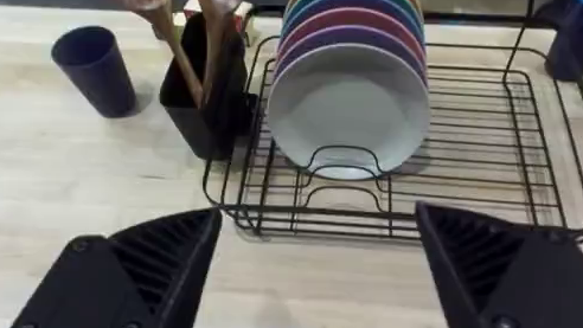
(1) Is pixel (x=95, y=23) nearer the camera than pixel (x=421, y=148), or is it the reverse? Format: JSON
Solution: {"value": "pixel (x=421, y=148)"}
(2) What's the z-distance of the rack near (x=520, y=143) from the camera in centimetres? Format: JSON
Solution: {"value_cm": 53.9}
